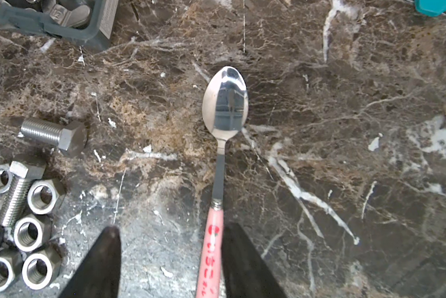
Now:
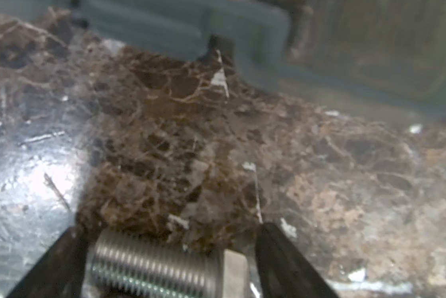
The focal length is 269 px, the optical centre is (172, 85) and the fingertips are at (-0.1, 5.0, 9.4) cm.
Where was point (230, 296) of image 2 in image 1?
[64, 141]
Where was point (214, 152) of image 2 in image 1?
[79, 88]
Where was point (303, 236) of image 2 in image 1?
[119, 127]
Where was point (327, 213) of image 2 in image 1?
[128, 115]
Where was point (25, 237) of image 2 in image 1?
[2, 128]
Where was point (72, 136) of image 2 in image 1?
[25, 84]
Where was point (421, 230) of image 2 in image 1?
[175, 123]
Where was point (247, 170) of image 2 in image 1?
[93, 96]
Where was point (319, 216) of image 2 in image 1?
[125, 117]
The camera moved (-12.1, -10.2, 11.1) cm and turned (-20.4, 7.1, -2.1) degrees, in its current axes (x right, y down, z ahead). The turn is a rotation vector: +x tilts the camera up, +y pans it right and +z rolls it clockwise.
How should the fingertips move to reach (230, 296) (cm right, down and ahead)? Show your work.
Match in image 1: (64, 141)
Lens distortion: small
With the camera's turn undone = (64, 141) rotated by (20.4, -7.1, 2.1) degrees = (24, 40)
Disparity in y = 40 - 296 = -256 px
Pixels from centre = 40 - 85 = -45 px
Depth = (focal length · move down - pixels from centre · move ahead) / disparity = (269 · (-10.2) - (-45) · 11.1) / (-256) = (-2743.8 - (-499.5)) / (-256) = -2244.3 / (-256) = 8.8 cm
Right of the camera ≈ 1.9 cm
Down from the camera ≈ 6.4 cm
From the fingertips = (right, down, depth) - fingertips = (1.9, 6.4, 8.8) - (-0.1, 5.0, 9.4) = (2.0, 1.4, -0.6) cm
Is that point where the fingertips would close? yes
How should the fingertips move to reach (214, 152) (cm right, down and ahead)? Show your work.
Match in image 1: (79, 88)
Lens distortion: small
With the camera's turn undone = (79, 88) rotated by (20.4, -7.1, 2.1) degrees = (33, -19)
Disparity in x = 33 - 214 = -181 px
Pixels from centre = 33 - 172 = -139 px
Depth = (focal length · move right - pixels from centre · move ahead) / disparity = (269 · (-12.1) - (-139) · 11.1) / (-181) = (-3254.9 - (-1542.9)) / (-181) = -1712 / (-181) = 9.5 cm
Right of the camera ≈ 1.5 cm
Down from the camera ≈ 2.2 cm
From the fingertips = (right, down, depth) - fingertips = (1.5, 2.2, 9.5) - (-0.1, 5.0, 9.4) = (1.6, -2.8, 0.1) cm
Is that point where the fingertips would close? no
